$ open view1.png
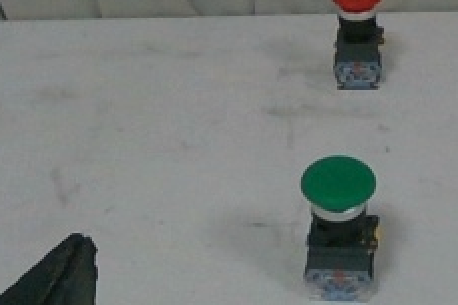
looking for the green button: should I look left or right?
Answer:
Right
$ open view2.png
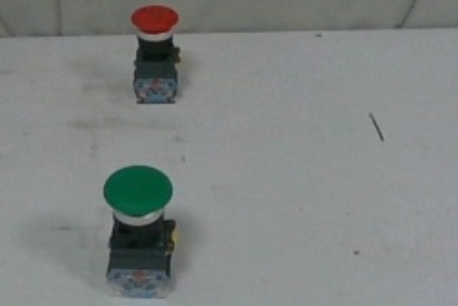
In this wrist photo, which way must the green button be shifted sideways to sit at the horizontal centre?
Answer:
Right
